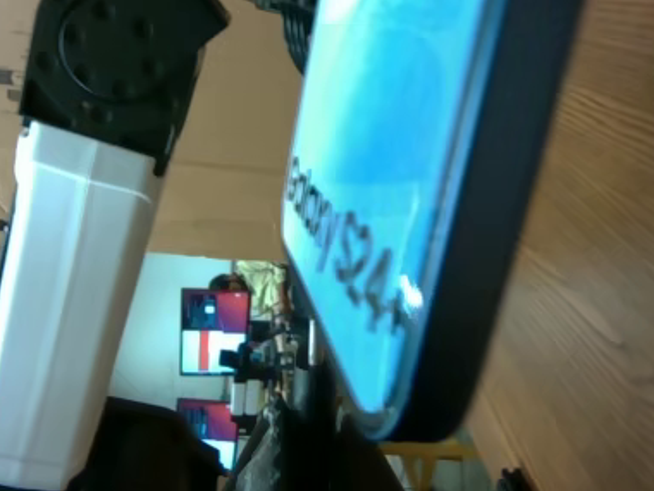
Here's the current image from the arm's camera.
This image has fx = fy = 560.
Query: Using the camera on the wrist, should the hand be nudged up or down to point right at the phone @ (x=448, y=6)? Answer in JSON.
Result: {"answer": "up"}
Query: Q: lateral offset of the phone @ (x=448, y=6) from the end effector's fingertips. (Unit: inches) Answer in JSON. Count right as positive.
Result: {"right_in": 0.4}
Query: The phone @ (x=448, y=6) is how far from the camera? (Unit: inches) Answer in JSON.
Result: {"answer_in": 1.9}
